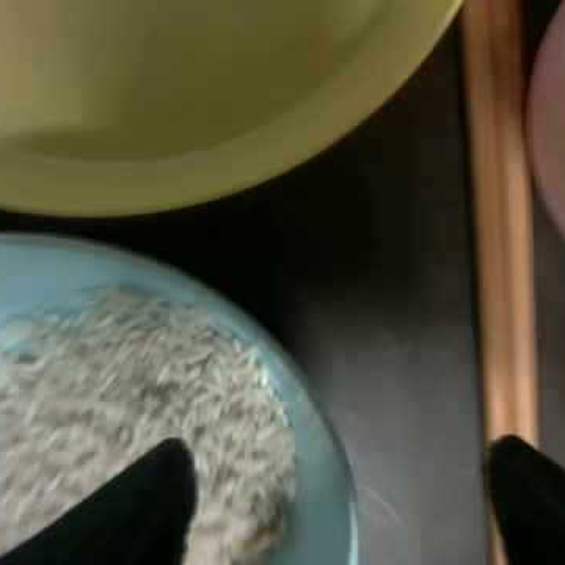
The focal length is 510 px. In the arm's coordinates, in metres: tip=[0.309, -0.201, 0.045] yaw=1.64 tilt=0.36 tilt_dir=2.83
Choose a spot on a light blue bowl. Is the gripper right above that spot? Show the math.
Light blue bowl: at (30, 272)
Spot straight below the gripper: (314, 400)
Error right in the image ≈ -0.065 m
Error up in the image ≈ 0.034 m
Image right, in the arm's axes = (cos(yaw), sin(yaw)) = (cos(1.64), sin(1.64)) = (-0.069, 0.998)
Image up, in the arm's axes = (-sin(yaw), cos(yaw)) = (-0.998, -0.069)
Move = error right × image right + error up × image up = -0.065 × (-0.069, 0.998) + 0.034 × (-0.998, -0.069) = (-0.029, -0.067) m
Goal = tip + move = (0.309, -0.201) + (-0.029, -0.067) = (0.280, -0.268) m
Length of the move = √((-0.029)² + (-0.067)²) = 0.073 m
Lined up (within 0.02 m)? 0.073 ≥ 0.02, so no
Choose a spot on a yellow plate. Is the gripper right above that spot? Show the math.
Yellow plate: at (47, 107)
Spot straight below the gripper: (314, 400)
Error right in the image ≈ -0.064 m
Error up in the image ≈ 0.073 m
Image right, in the arm's axes = (cos(yaw), sin(yaw)) = (cos(1.64), sin(1.64)) = (-0.069, 0.998)
Image up, in the arm's axes = (-sin(yaw), cos(yaw)) = (-0.998, -0.069)
Move = error right × image right + error up × image up = -0.064 × (-0.069, 0.998) + 0.073 × (-0.998, -0.069) = (-0.068, -0.069) m
Goal = tip + move = (0.309, -0.201) + (-0.068, -0.069) = (0.241, -0.270) m
Length of the move = √((-0.068)² + (-0.069)²) = 0.097 m
Lined up (within 0.02 m)? 0.097 ≥ 0.02, so no
